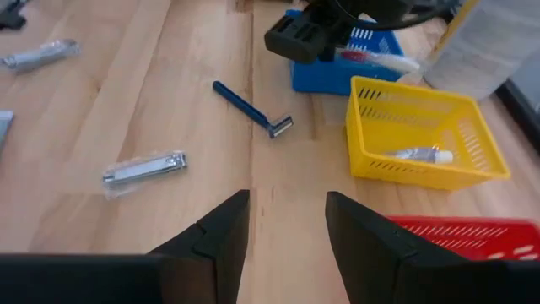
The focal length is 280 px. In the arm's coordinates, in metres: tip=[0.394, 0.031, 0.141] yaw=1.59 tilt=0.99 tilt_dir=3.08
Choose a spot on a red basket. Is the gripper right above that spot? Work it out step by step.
Red basket: pixel (483, 239)
Where the gripper would land: (258, 280)
Error right in the image ≈ 0.207 m
Error up in the image ≈ 0.035 m
Image right, in the arm's axes = (cos(yaw), sin(yaw)) = (cos(1.59), sin(1.59)) = (-0.019, 1.000)
Image up, in the arm's axes = (-sin(yaw), cos(yaw)) = (-1.000, -0.019)
Move = error right * image right + error up * image up = 0.207 * (-0.019, 1.000) + 0.035 * (-1.000, -0.019) = (-0.039, 0.206) m
Goal = tip + move = (0.394, 0.031) + (-0.039, 0.206) = (0.355, 0.237) m
Distance to move = sqrt((-0.039)^2 + 0.206^2) = 0.210 m
Lined up (within 0.02 m)? 0.210 >= 0.02, so no
